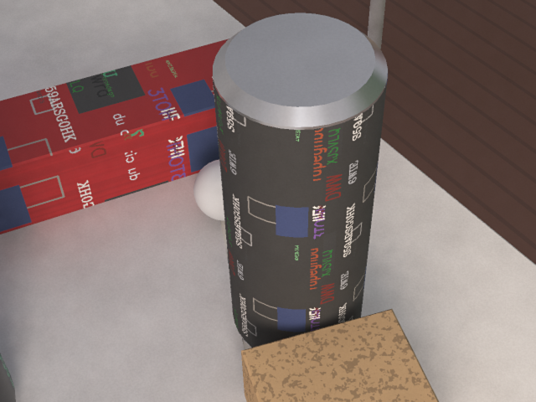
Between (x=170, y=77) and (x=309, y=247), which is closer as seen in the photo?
(x=309, y=247)

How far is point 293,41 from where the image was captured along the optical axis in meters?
0.257

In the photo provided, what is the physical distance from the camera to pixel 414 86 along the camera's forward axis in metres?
1.726

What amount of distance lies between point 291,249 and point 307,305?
0.106 ft

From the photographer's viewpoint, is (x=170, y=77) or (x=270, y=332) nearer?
(x=270, y=332)

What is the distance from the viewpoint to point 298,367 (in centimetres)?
29.6

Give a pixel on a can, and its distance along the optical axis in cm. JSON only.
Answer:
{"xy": [297, 170], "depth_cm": 25.0}

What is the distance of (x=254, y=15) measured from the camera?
1.903m

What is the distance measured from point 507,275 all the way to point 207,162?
0.484 feet

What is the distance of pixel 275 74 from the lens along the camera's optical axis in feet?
0.809

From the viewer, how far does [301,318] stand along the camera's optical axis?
307 mm

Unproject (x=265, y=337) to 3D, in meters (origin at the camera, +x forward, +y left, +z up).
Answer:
(0.322, 0.001, -0.052)

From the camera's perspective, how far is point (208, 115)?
383 mm

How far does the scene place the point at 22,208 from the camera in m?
0.377

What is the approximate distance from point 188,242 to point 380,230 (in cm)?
8.7

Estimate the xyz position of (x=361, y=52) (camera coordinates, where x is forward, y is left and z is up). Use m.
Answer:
(0.253, -0.028, 0.045)

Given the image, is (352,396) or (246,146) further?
(352,396)

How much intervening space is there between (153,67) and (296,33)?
0.155m
